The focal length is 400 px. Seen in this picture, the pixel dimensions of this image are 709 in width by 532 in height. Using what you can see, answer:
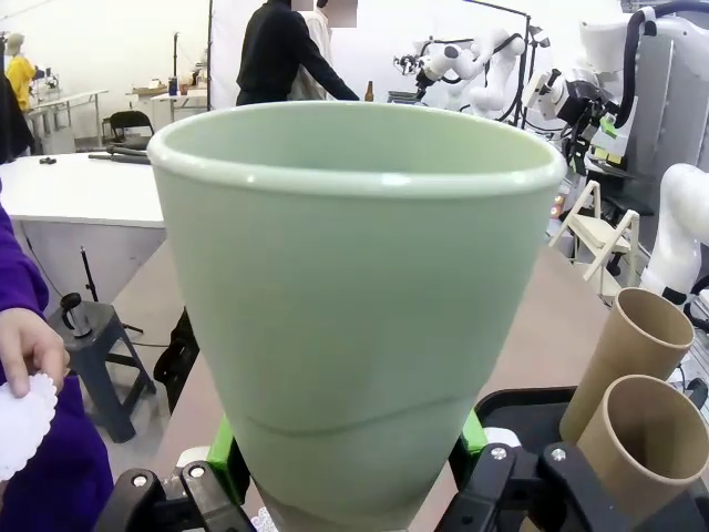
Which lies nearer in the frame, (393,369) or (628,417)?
(393,369)

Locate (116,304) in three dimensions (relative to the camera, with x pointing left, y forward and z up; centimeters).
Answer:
(127.8, 191.4, -18.3)

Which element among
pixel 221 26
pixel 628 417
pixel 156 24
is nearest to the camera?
pixel 628 417

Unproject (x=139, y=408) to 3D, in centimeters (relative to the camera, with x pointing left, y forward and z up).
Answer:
(81.0, 131.1, -52.3)

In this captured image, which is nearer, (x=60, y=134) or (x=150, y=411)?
(x=150, y=411)

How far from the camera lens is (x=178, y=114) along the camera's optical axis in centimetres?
317.3

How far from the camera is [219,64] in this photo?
2.617 m

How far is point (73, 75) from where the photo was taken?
3.638m

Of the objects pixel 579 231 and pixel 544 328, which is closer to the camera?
pixel 544 328

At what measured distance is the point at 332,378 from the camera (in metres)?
0.063

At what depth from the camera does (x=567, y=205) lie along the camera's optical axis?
2.025 m

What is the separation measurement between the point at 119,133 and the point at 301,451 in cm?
413.3

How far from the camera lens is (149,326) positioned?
1.790 meters

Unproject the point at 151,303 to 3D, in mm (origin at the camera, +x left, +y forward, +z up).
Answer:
(1081, 1966, -175)

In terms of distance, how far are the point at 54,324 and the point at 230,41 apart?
238.0 centimetres

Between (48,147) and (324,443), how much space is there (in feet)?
18.189

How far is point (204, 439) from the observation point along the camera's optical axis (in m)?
0.328

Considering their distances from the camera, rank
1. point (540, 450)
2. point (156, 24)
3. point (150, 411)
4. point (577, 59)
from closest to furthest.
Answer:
point (540, 450) < point (577, 59) < point (150, 411) < point (156, 24)

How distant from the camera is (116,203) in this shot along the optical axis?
820 millimetres

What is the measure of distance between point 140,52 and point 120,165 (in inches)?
147.33

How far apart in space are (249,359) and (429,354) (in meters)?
0.030

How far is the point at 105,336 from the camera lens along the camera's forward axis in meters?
1.131

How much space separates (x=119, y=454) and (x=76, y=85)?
4.668 meters
